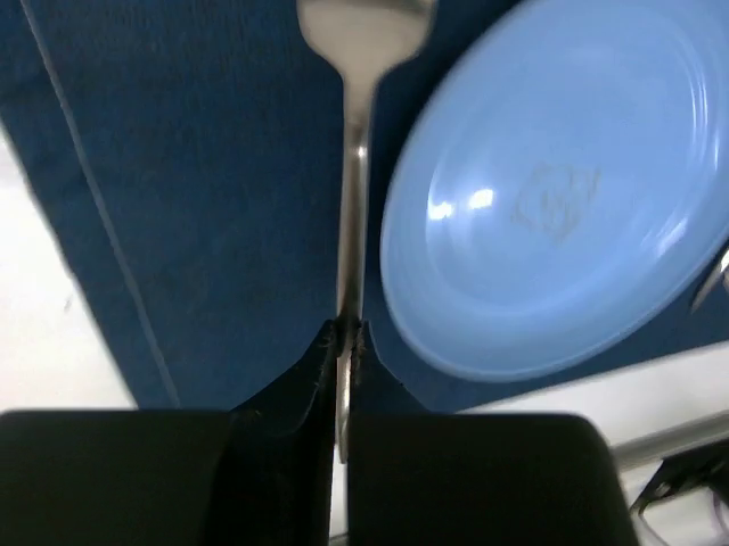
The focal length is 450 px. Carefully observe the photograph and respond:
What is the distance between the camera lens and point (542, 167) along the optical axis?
0.205m

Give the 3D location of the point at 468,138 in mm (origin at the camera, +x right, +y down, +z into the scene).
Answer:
(43, -57, 184)

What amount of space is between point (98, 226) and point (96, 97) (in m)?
0.048

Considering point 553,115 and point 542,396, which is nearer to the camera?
point 553,115

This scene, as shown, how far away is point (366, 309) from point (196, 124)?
11.6 centimetres

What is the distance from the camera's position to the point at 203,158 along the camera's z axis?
163 millimetres

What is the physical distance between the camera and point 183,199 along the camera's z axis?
0.170 m

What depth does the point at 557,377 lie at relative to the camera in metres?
0.309

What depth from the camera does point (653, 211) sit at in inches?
9.44

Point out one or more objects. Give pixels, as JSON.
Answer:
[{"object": "fork", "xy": [354, 171]}]

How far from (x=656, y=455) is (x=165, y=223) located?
0.507m

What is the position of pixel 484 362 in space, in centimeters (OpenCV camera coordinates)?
(6.7, 4.7, 24.9)

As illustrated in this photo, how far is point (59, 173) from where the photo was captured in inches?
6.01

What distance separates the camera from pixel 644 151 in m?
0.216

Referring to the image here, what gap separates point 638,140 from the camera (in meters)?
0.211

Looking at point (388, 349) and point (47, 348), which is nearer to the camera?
point (47, 348)

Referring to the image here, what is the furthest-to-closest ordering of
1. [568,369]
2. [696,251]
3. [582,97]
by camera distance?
[568,369] → [696,251] → [582,97]

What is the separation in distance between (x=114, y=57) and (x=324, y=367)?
0.389 feet
